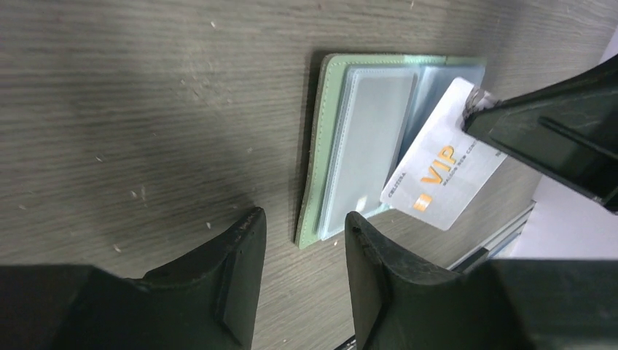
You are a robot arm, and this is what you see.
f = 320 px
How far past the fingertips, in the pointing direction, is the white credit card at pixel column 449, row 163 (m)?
around 0.047 m
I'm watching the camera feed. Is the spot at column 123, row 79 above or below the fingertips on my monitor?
above
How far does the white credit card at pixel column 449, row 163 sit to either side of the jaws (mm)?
88 mm right
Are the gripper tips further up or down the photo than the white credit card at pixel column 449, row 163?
down
